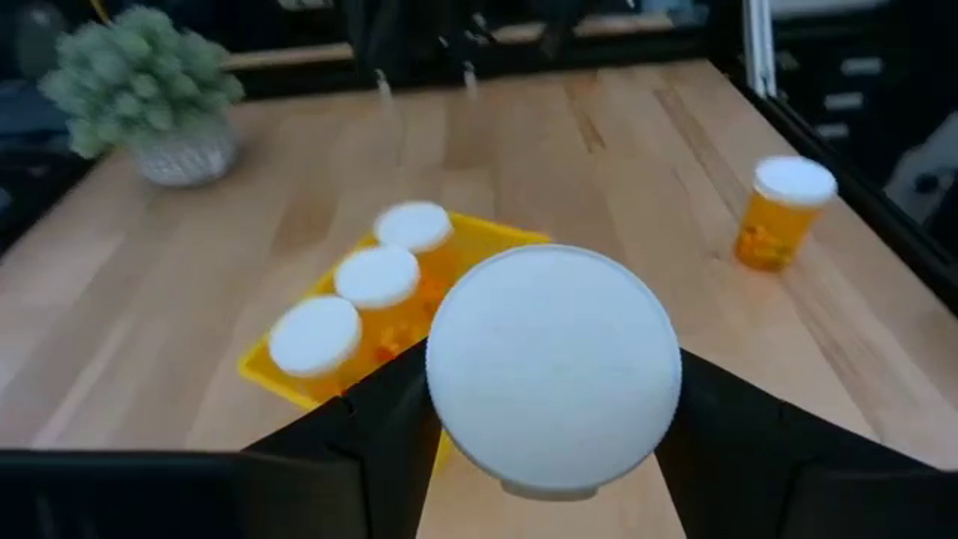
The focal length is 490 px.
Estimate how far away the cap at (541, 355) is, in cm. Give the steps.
Actual span: about 4.3 cm
Edges: (463, 277), (644, 458)
Span in the image = sqrt((644 - 463)^2 + (458 - 277)^2) = 256 px
Distance = focal length * actual span / span in the image = 490 * 4.3 / 256 = 8.2 cm
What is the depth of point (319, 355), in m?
0.21
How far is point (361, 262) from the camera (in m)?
0.26
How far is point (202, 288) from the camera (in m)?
0.36
